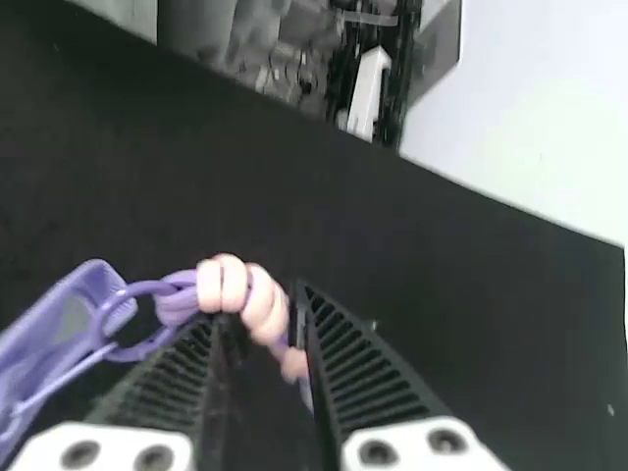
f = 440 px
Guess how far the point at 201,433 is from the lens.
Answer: Roughly 3.2 in from the viewpoint.
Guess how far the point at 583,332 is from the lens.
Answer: Roughly 16.8 in from the viewpoint.
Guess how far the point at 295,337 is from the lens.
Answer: Roughly 4.9 in from the viewpoint.
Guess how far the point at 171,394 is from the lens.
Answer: Roughly 3.5 in from the viewpoint.
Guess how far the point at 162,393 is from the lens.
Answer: Roughly 3.5 in from the viewpoint.
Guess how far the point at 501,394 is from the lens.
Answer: Roughly 14.8 in from the viewpoint.
